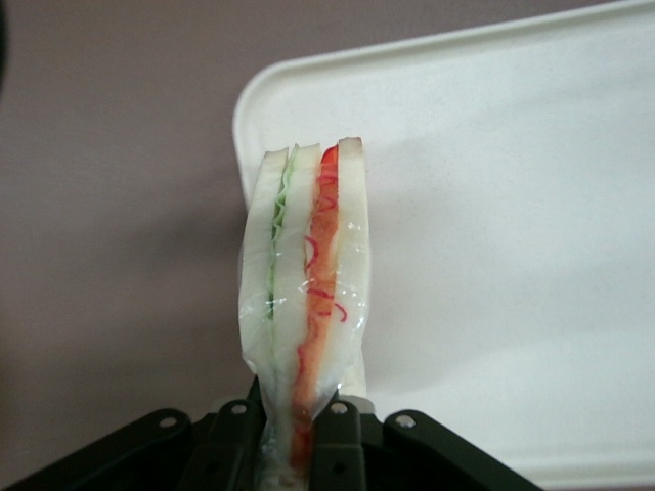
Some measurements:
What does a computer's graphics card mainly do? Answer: It produces the images that are shown on the screen.
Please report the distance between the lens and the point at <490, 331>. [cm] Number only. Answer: 23.8
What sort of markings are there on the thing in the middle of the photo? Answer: It has small, curly red squiggles on it.
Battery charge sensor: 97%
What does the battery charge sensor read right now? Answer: 97%
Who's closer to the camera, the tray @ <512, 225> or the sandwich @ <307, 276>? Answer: sandwich
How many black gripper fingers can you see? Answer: There are two black gripper fingers.
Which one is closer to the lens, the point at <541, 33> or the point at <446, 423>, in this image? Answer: point at <541, 33>
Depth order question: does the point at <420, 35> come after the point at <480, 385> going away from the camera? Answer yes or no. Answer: No.
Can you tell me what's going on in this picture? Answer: A black gripper is holding a sandwich in clear wrapping, with a white tray on a brownish-grey surface behind it.
